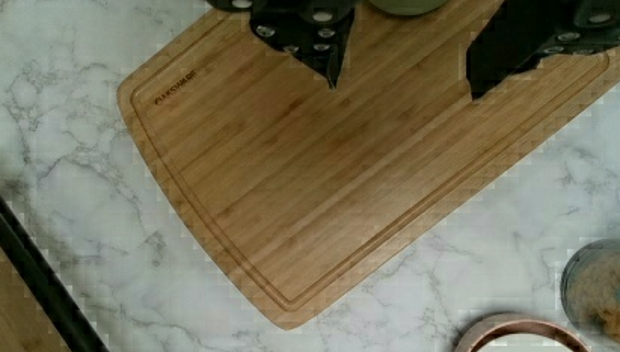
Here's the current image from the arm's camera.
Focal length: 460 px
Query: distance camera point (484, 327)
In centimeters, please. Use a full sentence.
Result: Seen from the camera, point (484, 327) lies at a depth of 40.1 cm.
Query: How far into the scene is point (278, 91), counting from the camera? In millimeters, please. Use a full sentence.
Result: From the lens, point (278, 91) is about 456 mm away.
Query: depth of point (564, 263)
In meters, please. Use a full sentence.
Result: From where the picture was taken, point (564, 263) is about 0.422 m away.
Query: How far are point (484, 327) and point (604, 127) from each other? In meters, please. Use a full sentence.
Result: The distance from point (484, 327) to point (604, 127) is 0.214 m.
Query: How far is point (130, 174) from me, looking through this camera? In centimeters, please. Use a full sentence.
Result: From the viewpoint of this photo, point (130, 174) is 47.1 cm away.
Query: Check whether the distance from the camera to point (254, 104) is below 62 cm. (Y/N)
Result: Y
